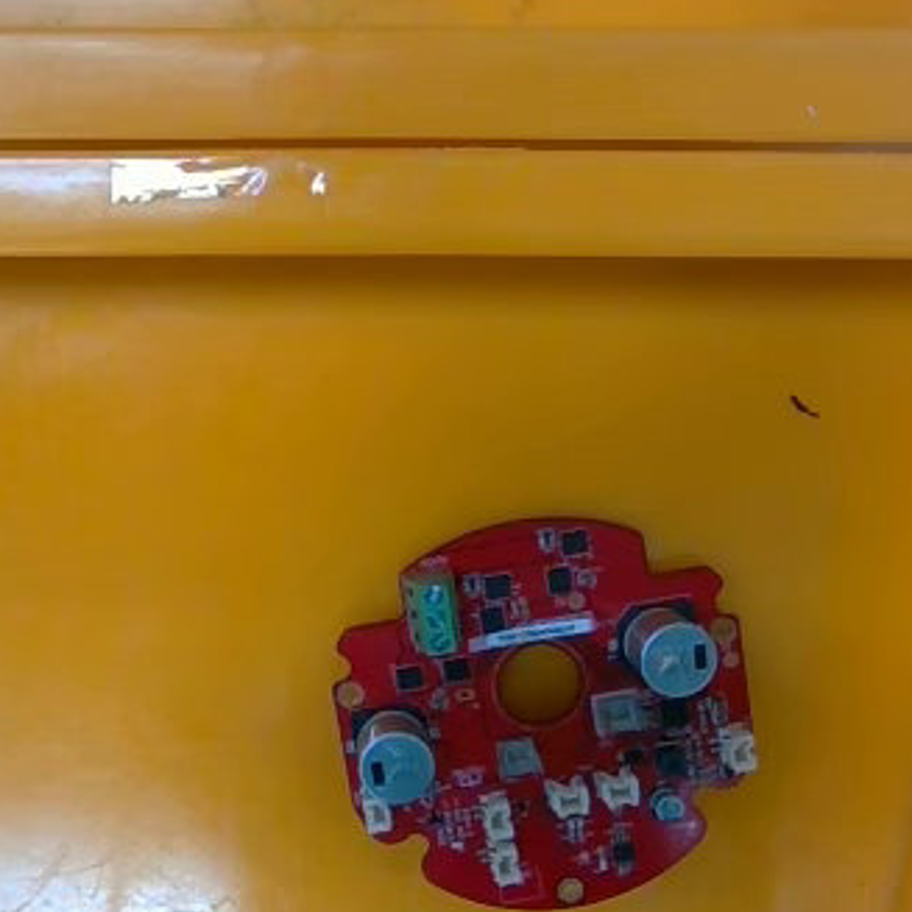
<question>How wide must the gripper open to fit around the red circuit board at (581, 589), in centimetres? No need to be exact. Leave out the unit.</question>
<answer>9</answer>
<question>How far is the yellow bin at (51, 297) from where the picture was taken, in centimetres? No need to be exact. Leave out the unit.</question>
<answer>23</answer>
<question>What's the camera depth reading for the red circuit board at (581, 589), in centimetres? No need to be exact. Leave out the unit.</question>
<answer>24</answer>
